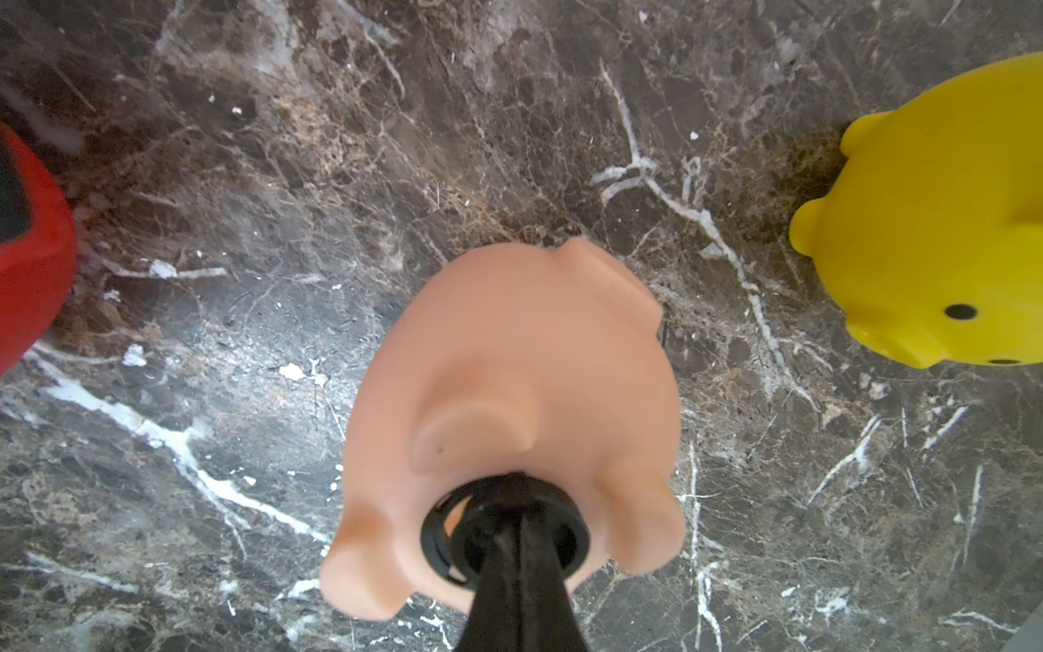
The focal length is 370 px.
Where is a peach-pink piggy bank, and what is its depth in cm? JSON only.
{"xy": [519, 374], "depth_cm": 8.5}
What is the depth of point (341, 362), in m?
0.175
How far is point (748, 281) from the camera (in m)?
0.203
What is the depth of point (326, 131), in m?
0.154
